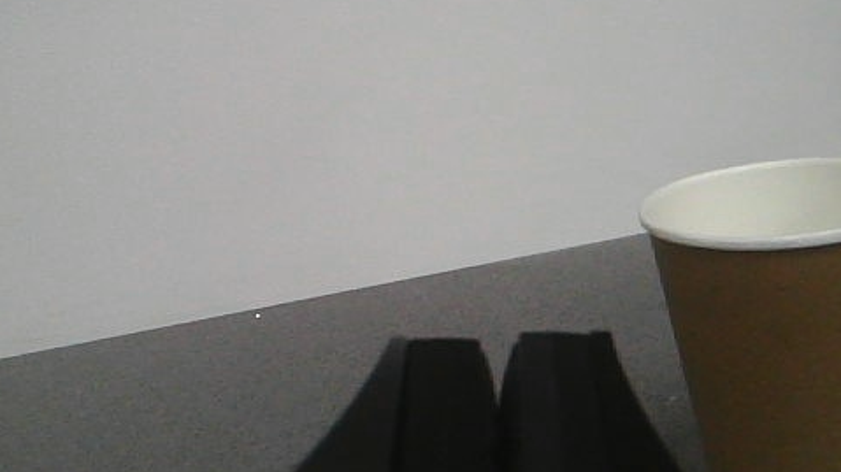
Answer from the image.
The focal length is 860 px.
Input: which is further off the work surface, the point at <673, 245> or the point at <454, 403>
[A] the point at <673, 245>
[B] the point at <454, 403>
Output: B
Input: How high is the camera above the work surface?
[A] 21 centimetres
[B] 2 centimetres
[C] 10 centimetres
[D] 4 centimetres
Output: A
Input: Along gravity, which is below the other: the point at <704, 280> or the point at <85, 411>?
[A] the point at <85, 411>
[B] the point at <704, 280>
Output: A
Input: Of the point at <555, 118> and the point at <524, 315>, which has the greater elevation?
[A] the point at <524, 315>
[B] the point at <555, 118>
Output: B
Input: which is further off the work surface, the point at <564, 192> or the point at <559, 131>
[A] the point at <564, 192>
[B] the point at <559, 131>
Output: B
